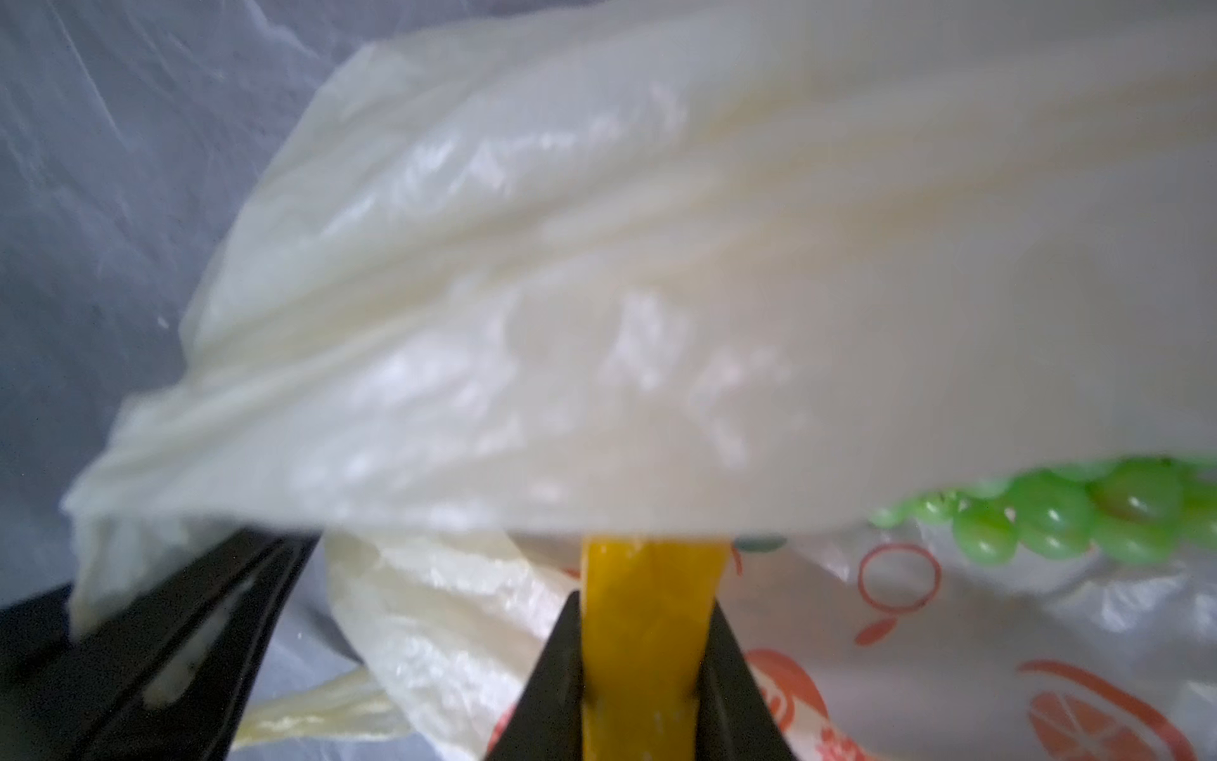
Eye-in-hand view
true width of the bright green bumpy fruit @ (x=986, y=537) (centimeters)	1.9
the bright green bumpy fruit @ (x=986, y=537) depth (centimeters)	14.7
